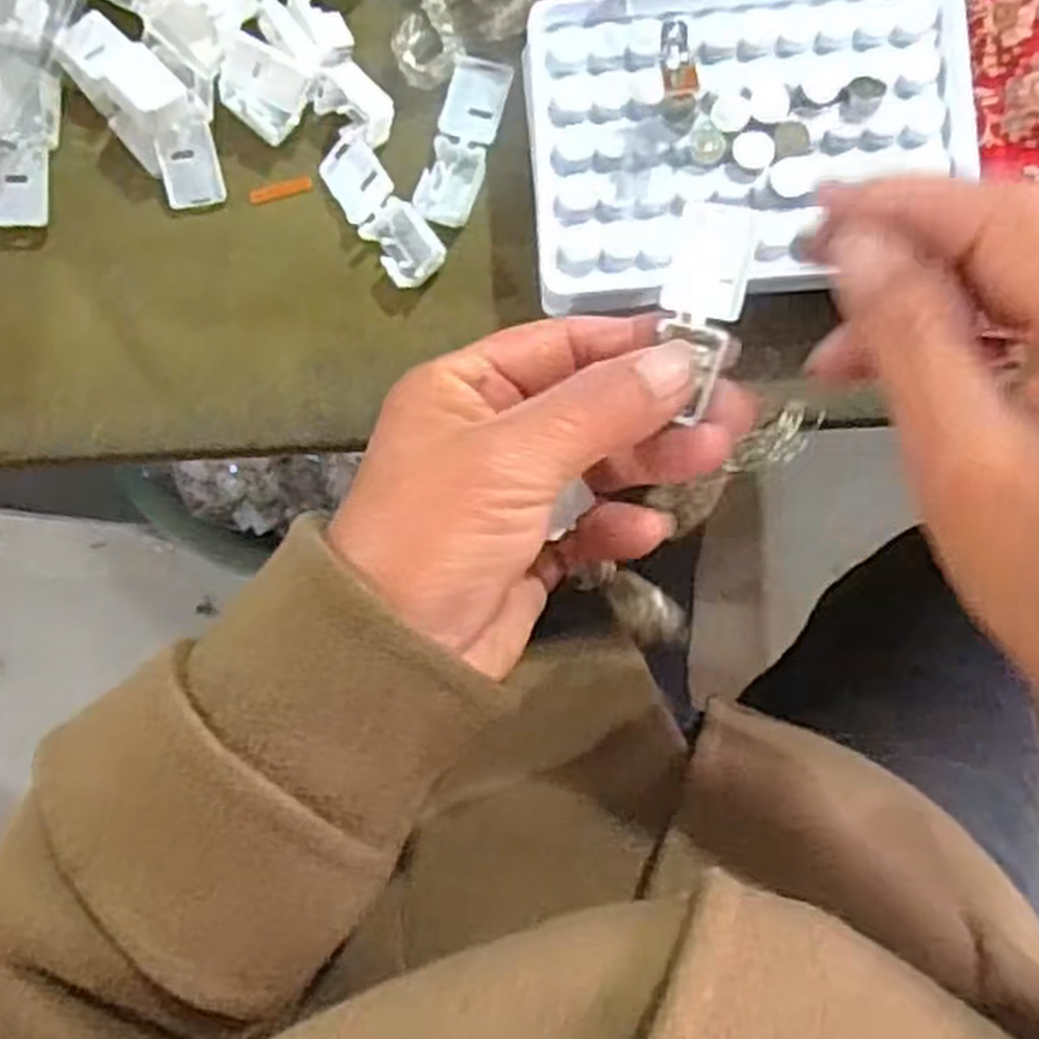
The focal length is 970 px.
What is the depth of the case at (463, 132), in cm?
32.4
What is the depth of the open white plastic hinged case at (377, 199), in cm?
32.5
